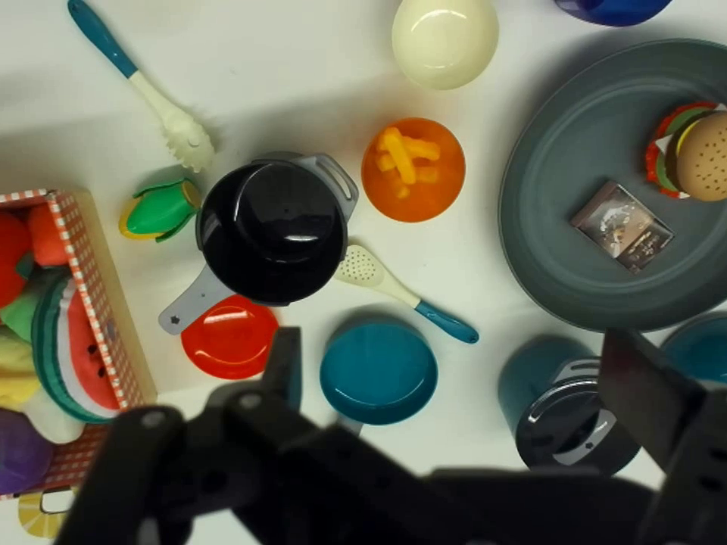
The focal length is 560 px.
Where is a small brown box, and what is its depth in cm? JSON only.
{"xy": [622, 226], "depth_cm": 48.4}
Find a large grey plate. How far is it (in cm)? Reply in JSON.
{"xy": [555, 190], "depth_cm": 49.2}
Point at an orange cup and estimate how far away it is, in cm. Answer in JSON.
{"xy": [411, 207], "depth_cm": 42.3}
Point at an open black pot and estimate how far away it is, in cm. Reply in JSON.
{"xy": [271, 231], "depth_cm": 50.5}
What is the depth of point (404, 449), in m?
0.603
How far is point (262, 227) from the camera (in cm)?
50.5
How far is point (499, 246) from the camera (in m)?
0.516
